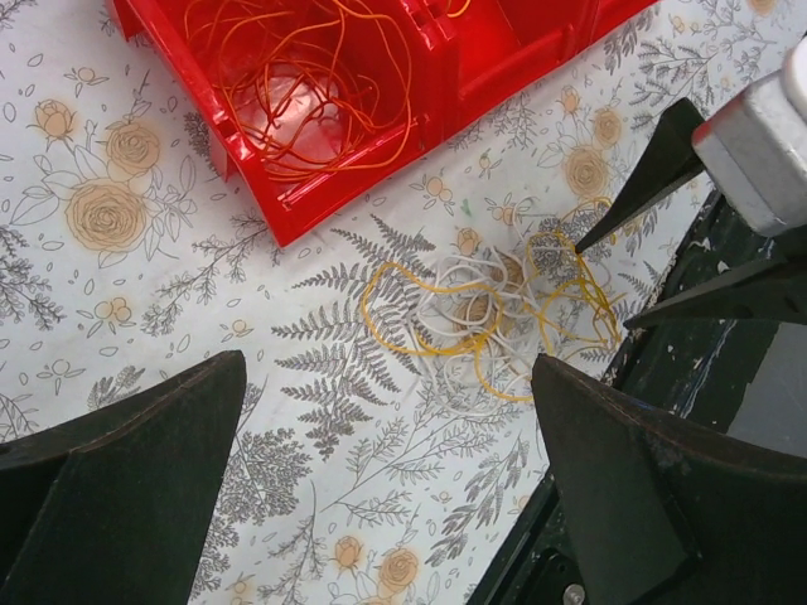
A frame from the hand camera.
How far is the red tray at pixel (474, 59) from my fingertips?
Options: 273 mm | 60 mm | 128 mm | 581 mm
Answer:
273 mm
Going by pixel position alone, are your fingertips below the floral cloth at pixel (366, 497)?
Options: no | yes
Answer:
no
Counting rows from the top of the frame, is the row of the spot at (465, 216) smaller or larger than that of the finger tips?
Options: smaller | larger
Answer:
smaller
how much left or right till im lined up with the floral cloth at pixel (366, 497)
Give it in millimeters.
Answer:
17 mm to the left
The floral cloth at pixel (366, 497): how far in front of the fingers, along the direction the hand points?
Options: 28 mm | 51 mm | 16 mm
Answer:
28 mm
